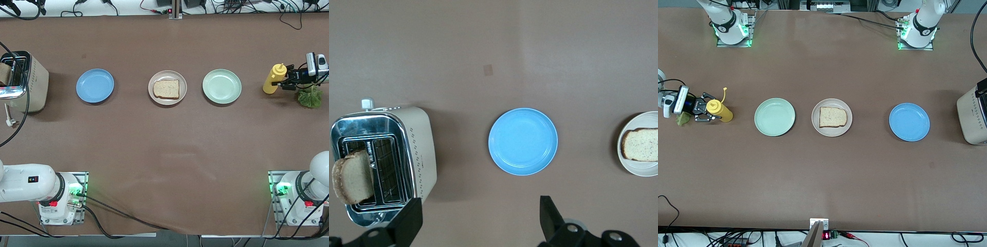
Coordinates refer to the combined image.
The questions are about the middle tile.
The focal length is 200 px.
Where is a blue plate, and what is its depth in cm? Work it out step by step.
Pixel: (522, 141)
Opposite edges: (488, 141), (558, 141)
Size in the image = 558 - 488 = 70 px
Real size ≈ 20.1 cm
Depth = focal length * real size / size in the image = 200 * 20.1 / 70 = 57.4 cm
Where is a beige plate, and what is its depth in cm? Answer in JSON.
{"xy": [638, 168], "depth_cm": 60.1}
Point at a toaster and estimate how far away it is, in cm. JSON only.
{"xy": [380, 159], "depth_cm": 41.5}
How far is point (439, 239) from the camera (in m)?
0.636
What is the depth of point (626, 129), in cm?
58.4
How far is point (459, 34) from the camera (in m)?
0.537
